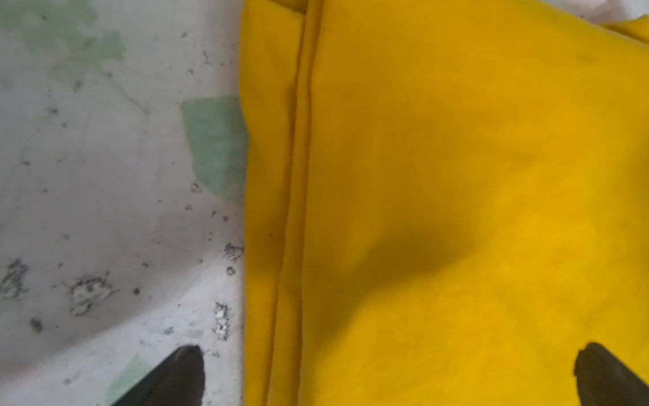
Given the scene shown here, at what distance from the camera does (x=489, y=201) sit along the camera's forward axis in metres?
0.122

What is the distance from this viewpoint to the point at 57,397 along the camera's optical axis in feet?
0.413

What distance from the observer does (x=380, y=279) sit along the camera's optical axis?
4.62 inches

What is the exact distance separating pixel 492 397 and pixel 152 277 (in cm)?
11.8

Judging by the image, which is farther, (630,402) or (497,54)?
(497,54)

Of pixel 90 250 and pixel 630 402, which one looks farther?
pixel 90 250

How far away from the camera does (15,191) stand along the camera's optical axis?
0.358 feet

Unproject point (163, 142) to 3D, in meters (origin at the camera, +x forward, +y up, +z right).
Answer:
(0.115, 0.017, -0.043)

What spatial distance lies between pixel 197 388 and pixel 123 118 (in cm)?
6.7

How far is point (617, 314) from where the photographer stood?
15.4 cm

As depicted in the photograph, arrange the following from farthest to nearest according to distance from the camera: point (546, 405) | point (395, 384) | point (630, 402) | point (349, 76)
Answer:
point (546, 405), point (395, 384), point (349, 76), point (630, 402)

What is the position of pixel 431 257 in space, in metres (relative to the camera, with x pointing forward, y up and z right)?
(0.120, -0.016, 0.034)

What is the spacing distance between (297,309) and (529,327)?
3.36 inches

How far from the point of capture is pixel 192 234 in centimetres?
12.5

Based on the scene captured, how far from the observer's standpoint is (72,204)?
0.113 meters

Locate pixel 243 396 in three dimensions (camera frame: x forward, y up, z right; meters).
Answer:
(0.143, -0.059, -0.025)

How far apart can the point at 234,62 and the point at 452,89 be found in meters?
0.065

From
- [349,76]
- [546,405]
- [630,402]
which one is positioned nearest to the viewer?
[630,402]

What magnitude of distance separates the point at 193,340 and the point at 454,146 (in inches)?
3.88

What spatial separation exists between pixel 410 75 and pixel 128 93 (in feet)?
0.249

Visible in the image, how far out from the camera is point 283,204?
0.383 ft

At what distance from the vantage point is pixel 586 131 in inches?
5.05

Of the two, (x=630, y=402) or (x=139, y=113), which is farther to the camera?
(x=139, y=113)
